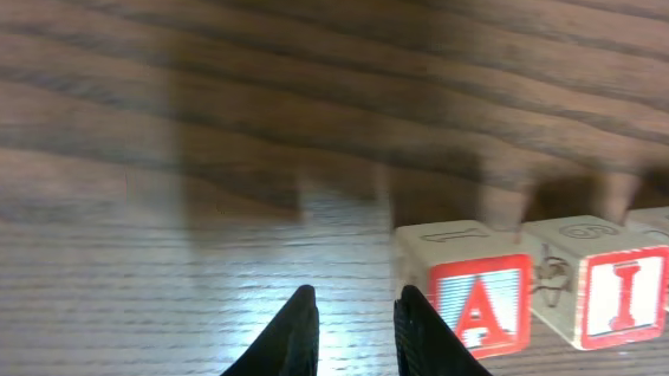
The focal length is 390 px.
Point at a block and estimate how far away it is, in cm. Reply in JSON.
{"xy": [602, 265], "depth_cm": 10.6}
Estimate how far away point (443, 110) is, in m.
0.120
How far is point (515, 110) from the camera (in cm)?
12.5
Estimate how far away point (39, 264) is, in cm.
10.4
